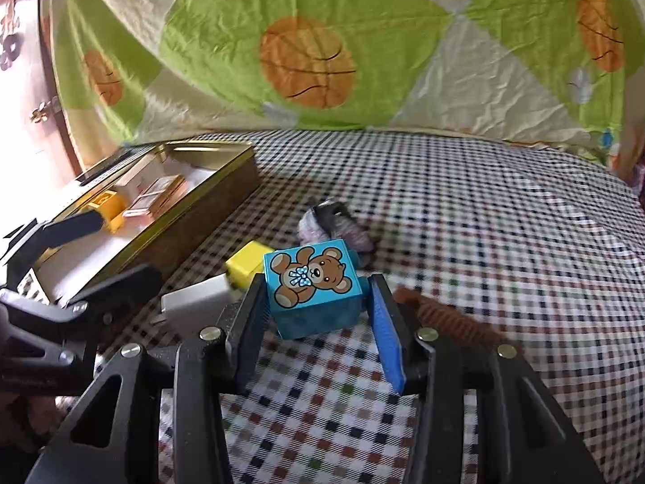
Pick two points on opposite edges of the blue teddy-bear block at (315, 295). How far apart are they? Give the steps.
True size ≈ 4.0 cm
Opposite edges: (306, 245), (323, 332)
Size in pixels = √((323 − 306)² + (332 − 245)²) = 89 px
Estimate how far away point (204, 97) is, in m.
0.486
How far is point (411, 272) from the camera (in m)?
0.204
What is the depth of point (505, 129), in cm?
36.7
